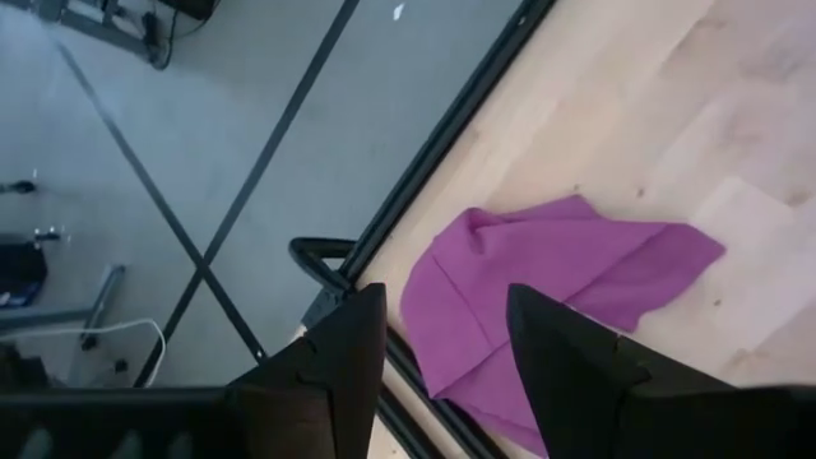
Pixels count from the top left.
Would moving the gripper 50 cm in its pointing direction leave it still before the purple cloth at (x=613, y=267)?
no
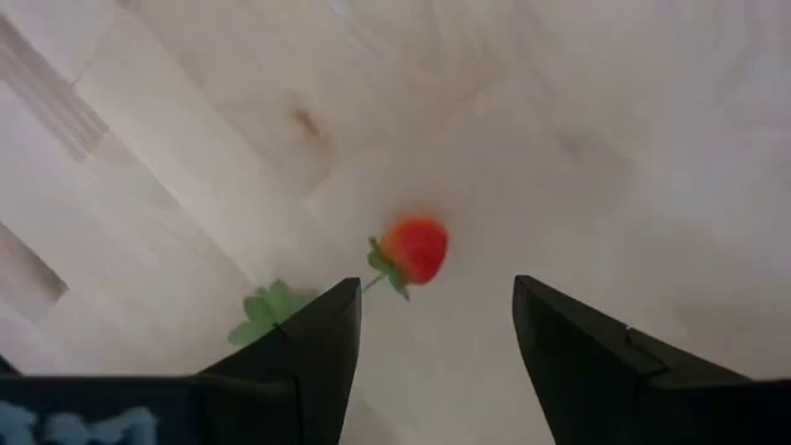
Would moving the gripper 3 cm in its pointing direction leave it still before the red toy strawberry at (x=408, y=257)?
yes
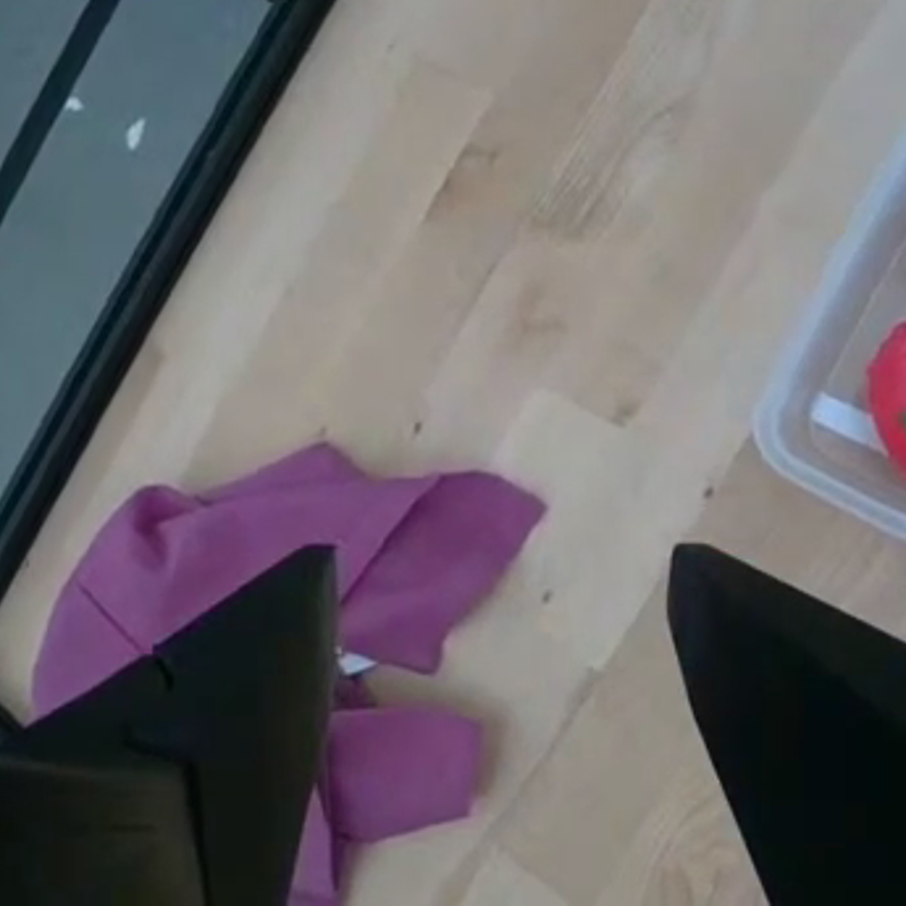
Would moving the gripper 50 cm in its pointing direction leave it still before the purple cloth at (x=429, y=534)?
no
